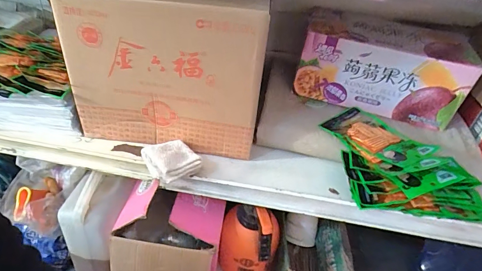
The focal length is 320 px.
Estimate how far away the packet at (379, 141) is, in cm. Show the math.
Endpoints: (319, 125), (439, 148)
True size ≈ 21.6 cm
Apparent size = √((439 − 319)² + (148 − 125)²) = 122 px
Distance = focal length × true size / apparent size = 320 × 21.6 / 122 = 56.7 cm
